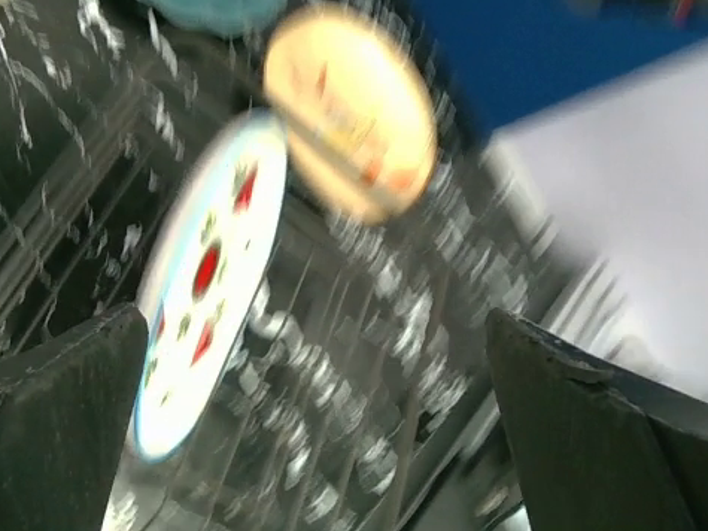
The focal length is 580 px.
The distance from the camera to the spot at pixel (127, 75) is 16.7 inches.
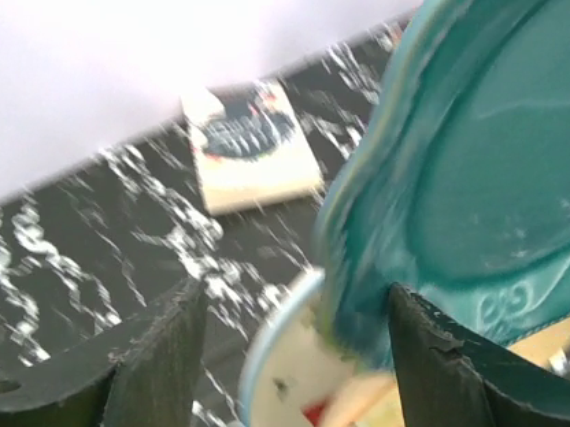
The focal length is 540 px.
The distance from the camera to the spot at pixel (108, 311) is 19.5 inches.
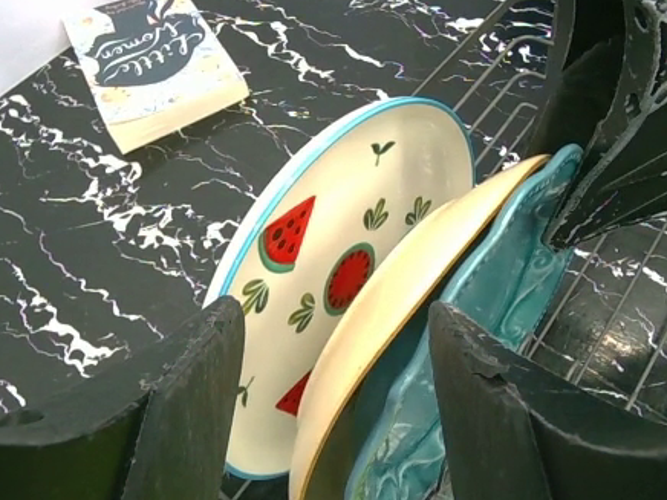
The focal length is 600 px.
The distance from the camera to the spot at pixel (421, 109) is 10.8 inches.
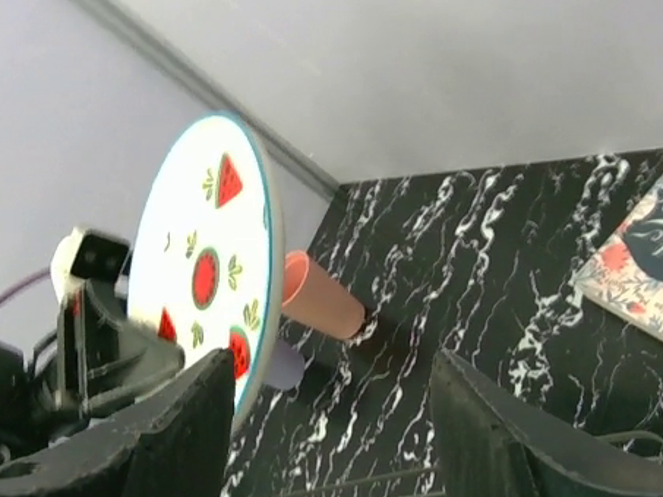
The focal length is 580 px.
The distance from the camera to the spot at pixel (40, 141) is 31.0 inches.
